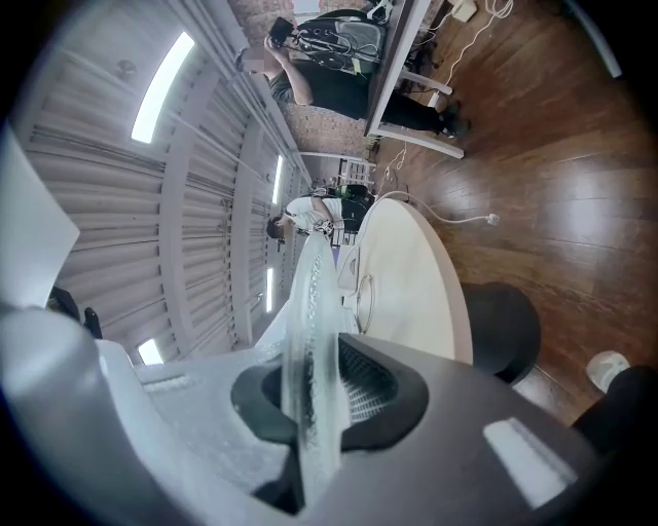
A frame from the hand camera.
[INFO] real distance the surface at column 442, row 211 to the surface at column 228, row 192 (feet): 10.5
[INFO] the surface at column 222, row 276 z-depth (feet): 8.4
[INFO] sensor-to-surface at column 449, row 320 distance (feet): 0.4
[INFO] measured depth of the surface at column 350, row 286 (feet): 1.9
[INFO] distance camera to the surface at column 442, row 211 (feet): 3.6
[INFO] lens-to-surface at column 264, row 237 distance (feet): 13.7
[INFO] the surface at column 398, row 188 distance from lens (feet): 6.7
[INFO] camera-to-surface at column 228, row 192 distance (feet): 7.8
